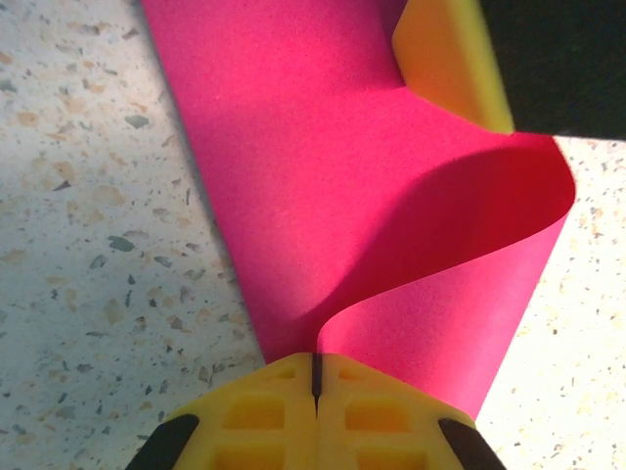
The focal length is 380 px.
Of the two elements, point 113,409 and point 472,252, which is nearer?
point 113,409

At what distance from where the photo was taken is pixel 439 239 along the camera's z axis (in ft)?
0.35

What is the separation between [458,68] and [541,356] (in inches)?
4.21

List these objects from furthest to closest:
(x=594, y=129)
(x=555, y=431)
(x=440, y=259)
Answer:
(x=555, y=431)
(x=440, y=259)
(x=594, y=129)

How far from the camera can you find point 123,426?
0.09 metres

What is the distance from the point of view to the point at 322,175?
94 mm

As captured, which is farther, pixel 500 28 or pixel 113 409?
pixel 113 409

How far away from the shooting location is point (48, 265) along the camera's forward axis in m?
0.08

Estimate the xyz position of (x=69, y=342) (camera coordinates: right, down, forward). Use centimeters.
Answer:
(-5.2, 2.3, 8.0)

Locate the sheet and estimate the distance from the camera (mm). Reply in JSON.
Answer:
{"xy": [372, 196], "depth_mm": 99}

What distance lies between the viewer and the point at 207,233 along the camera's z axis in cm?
8.8

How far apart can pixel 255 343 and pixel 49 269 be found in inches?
1.88

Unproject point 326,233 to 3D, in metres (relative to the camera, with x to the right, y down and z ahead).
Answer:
(0.003, 0.000, 0.095)

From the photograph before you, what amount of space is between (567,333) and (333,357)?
0.10 metres

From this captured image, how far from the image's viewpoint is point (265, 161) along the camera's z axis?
89 mm

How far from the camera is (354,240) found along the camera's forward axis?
9.8cm

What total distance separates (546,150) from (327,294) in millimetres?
82

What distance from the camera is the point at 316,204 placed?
94 millimetres
